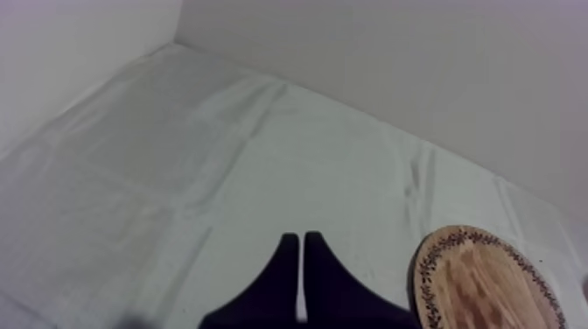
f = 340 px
**Which is more close to camera, pixel (x=562, y=165) or pixel (x=211, y=243)? Reply in plain English.**
For pixel (x=562, y=165) versus pixel (x=211, y=243), closer to the camera is pixel (x=211, y=243).

**I need to know which is nearer the camera, pixel (x=419, y=163) or pixel (x=393, y=283). Reply in plain English.**
Comparing pixel (x=419, y=163) and pixel (x=393, y=283), the smaller distance from the camera belongs to pixel (x=393, y=283).

**What's the z-distance of pixel (x=387, y=285) from the camera? Reply in plain English.**
The camera sees pixel (x=387, y=285) at a depth of 33.7 centimeters.

**Roughly how far is pixel (x=375, y=123) from pixel (x=387, y=285) in the actual scene? Reply in plain English.**
A straight line from pixel (x=375, y=123) to pixel (x=387, y=285) would be 35.4 centimeters long.

**Depth reading at pixel (x=515, y=61)? Reply in plain English.**
Pixel (x=515, y=61) sits 50.3 centimeters from the camera.

**Would you say pixel (x=375, y=123) lies more than 26 centimeters from where the camera is?**
yes

